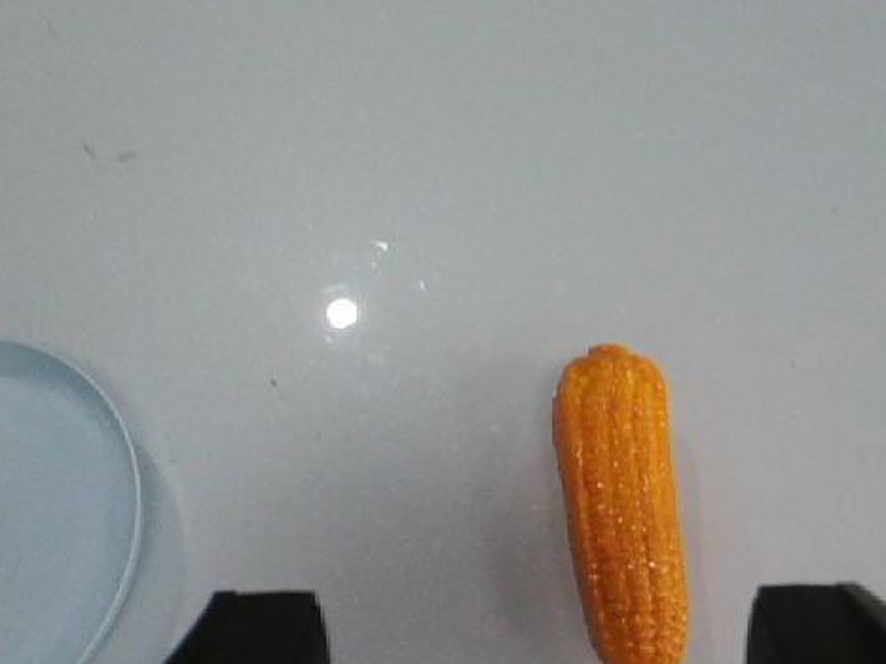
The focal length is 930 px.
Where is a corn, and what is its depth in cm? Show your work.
Pixel: (611, 408)
Edges: (567, 530), (677, 518)
Size in pixels = sqrt((677 - 567)^2 + (530 - 518)^2) = 111 px
Actual size ≈ 4.1 cm
Depth = focal length * actual size / size in pixels = 930 * 4.1 / 111 = 34.4 cm
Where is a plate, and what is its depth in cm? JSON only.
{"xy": [25, 467], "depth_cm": 41.3}
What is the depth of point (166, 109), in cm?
48.9
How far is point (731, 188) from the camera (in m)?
0.445
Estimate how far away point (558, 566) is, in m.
0.380
